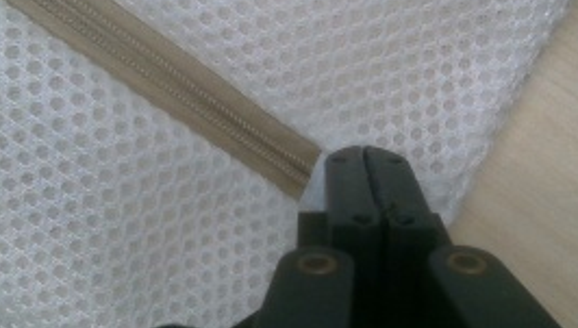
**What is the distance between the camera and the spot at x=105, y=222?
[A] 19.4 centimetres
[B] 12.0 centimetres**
B

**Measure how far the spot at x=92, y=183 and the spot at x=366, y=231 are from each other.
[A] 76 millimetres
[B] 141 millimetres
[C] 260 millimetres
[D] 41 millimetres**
A

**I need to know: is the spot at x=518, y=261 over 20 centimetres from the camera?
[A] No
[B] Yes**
A

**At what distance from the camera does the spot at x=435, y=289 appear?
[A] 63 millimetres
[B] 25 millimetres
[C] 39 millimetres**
A

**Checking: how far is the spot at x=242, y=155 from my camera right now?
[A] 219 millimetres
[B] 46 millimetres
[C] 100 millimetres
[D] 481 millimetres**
C

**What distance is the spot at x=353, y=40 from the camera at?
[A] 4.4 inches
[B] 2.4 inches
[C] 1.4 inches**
A

